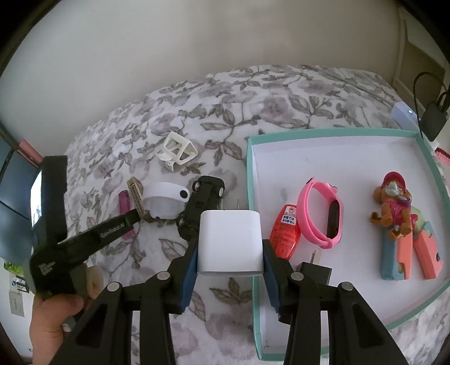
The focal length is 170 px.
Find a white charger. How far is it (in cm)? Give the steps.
Position in the image: (230, 240)
Edges: (198, 243), (261, 243)
Apparent size = 261 - 198 = 63 px
Real size: about 3.9 cm
Depth = focal length * real size / apparent size = 170 * 3.9 / 63 = 10.5 cm
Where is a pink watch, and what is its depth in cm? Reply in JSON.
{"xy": [308, 230], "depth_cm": 13.1}
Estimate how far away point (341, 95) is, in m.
0.227
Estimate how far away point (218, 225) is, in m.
0.107
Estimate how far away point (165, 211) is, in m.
0.197
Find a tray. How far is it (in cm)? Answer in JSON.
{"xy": [353, 160], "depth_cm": 17.2}
